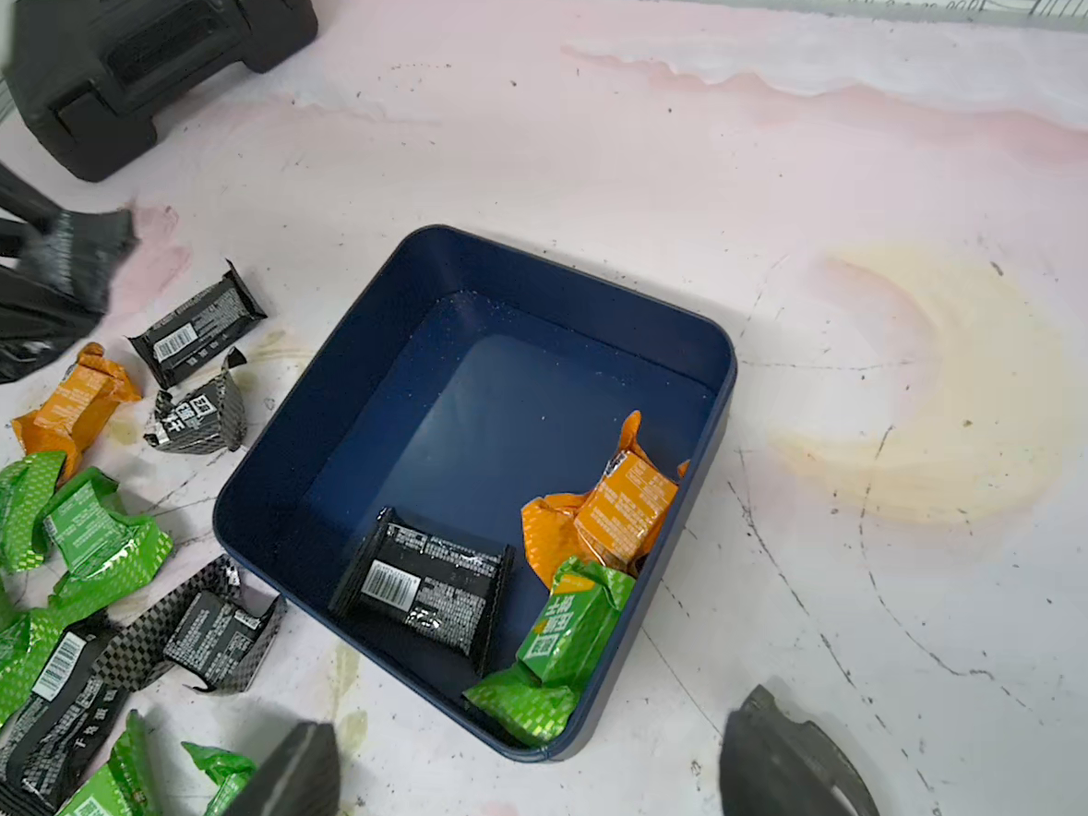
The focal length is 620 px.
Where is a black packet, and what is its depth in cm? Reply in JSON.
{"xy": [423, 580], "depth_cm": 28.6}
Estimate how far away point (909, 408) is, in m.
0.30
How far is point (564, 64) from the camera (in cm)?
46.8
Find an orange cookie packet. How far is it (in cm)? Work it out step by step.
Position in the image: (601, 526)
Edge pixels: (538, 575), (657, 470)
Apparent span = sqrt((657 - 538)^2 + (575 - 470)^2) = 159 px
Physical span: about 7.0 cm
Depth = focal length * physical span / apparent span = 620 * 7.0 / 159 = 27.3 cm
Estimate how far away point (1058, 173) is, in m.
0.35
